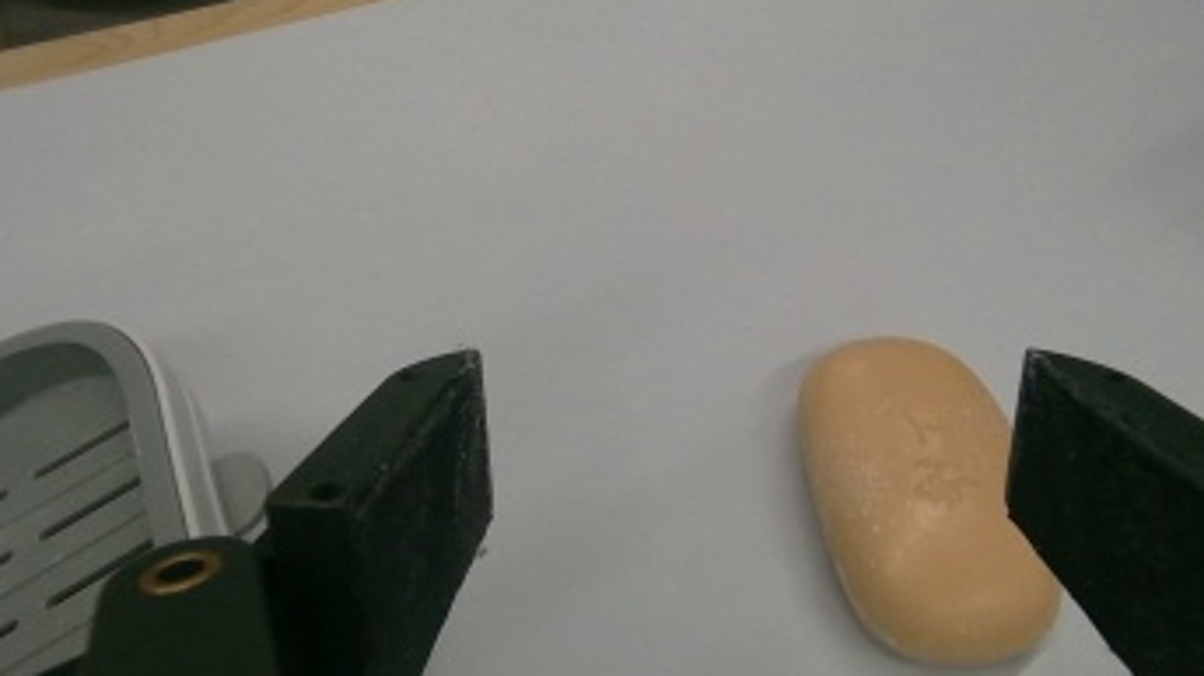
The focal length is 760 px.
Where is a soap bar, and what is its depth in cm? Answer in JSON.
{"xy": [925, 495], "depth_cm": 18.0}
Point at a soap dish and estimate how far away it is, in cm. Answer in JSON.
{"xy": [33, 495], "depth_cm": 16.0}
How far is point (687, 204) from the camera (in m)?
0.280
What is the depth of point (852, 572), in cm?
17.7
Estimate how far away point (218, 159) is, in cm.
28.4
